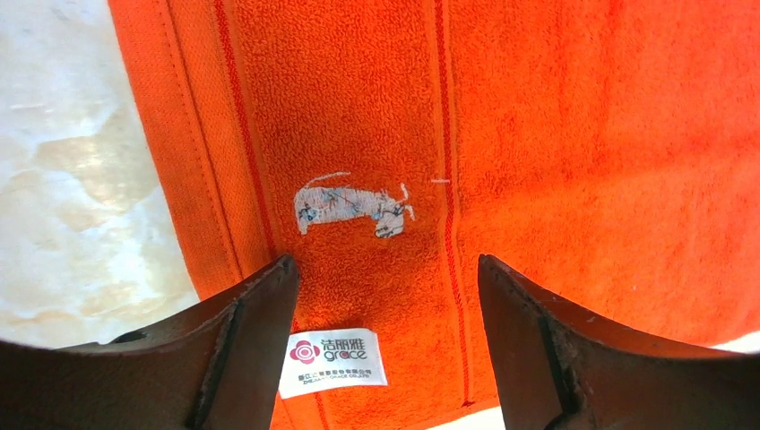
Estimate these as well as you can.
**Question:** What's the straight-line gap from fingertip to the towel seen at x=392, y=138?
**Answer:** 1.9 inches

